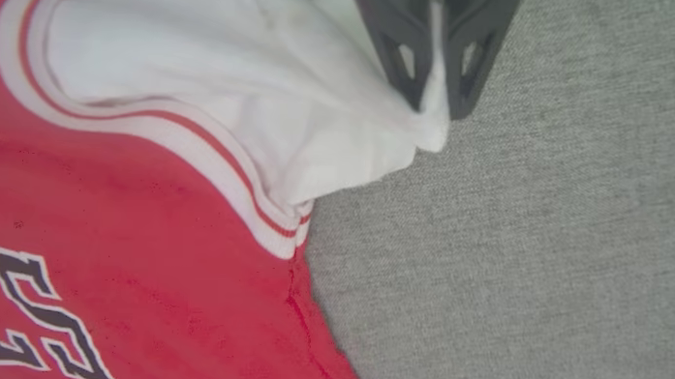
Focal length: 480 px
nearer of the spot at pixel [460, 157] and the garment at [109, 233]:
spot at pixel [460, 157]
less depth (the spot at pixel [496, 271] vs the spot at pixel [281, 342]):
spot at pixel [496, 271]
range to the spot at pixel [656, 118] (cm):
13
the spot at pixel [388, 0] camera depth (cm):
7
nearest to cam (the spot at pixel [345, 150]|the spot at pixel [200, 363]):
spot at pixel [345, 150]
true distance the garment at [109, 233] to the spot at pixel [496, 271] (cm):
14
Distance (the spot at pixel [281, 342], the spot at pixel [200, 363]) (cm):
4
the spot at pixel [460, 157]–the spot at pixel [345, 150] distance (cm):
4
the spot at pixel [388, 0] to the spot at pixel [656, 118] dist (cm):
11
